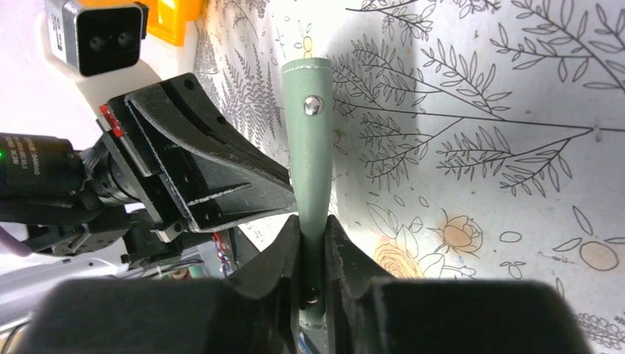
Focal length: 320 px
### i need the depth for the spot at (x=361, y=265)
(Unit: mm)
84mm

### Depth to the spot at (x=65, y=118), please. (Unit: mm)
641mm

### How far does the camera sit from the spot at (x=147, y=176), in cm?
20.7cm

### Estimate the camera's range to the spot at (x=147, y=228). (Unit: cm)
46.8cm

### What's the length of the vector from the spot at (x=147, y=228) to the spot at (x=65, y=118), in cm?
37.0cm

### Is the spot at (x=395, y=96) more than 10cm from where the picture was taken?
Yes

